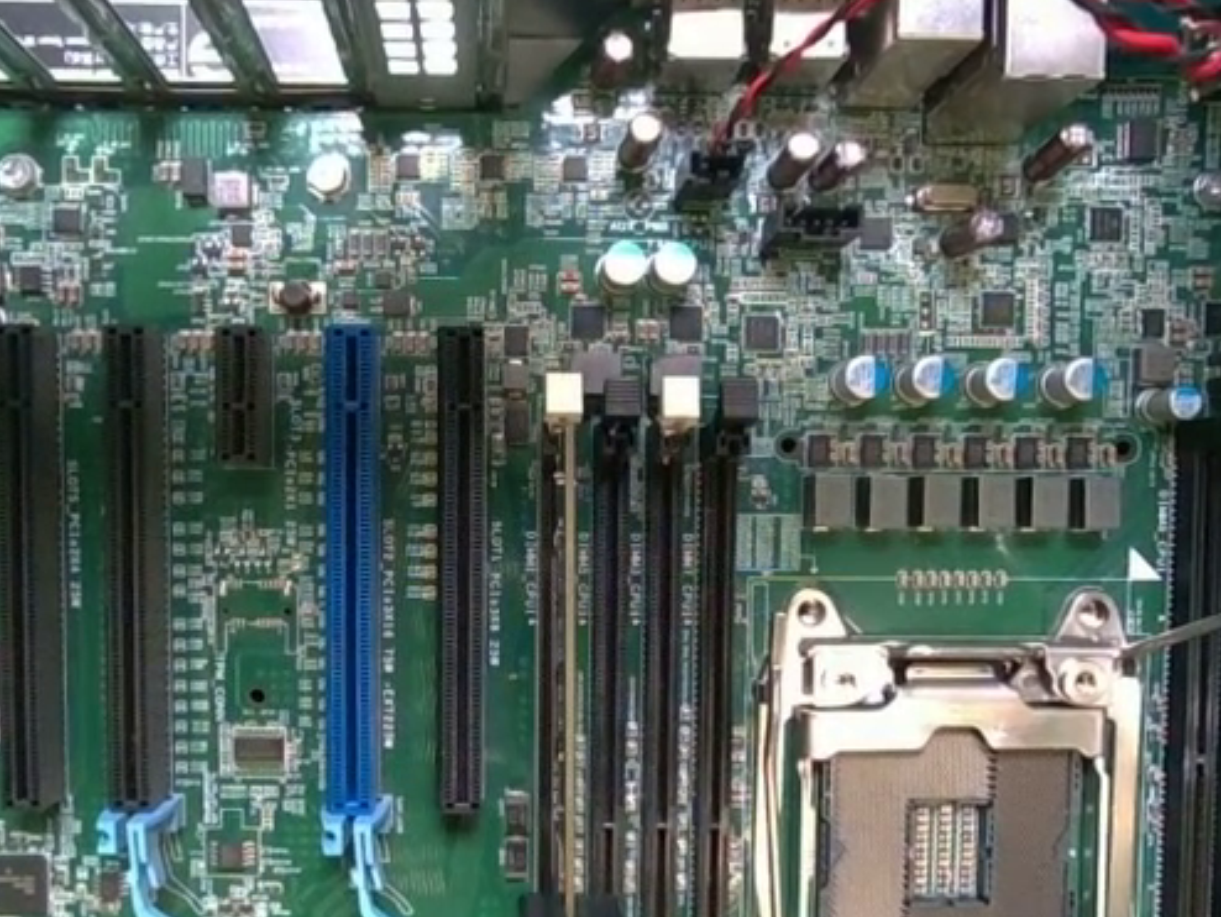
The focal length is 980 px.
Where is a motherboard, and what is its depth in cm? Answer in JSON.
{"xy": [305, 540], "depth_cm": 18.9}
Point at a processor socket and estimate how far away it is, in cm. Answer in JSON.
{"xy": [952, 782], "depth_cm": 19.0}
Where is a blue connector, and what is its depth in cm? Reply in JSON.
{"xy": [354, 807], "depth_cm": 18.2}
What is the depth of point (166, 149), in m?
0.18
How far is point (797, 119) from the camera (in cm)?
18.6
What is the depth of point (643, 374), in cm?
18.8
